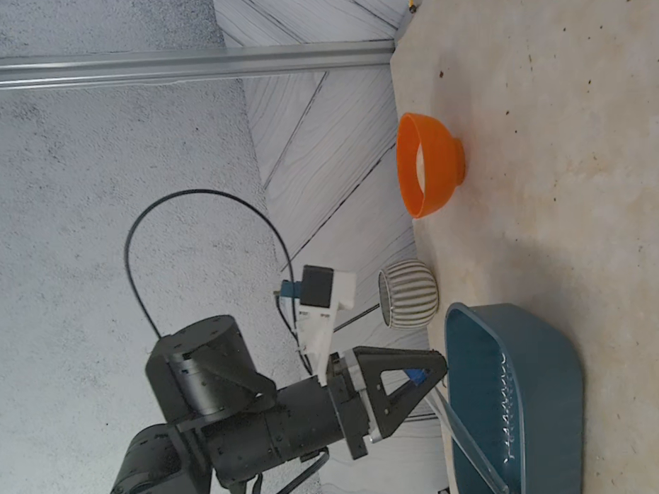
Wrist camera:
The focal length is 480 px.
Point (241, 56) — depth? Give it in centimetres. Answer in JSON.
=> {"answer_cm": 72.9}
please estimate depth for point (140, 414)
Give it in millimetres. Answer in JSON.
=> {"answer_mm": 720}
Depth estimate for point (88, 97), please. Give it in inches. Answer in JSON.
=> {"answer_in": 28.5}
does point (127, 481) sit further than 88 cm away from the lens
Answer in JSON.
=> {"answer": false}
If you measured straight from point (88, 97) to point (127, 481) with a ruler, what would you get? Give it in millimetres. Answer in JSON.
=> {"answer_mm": 521}
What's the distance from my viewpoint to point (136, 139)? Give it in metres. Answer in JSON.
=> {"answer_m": 0.731}
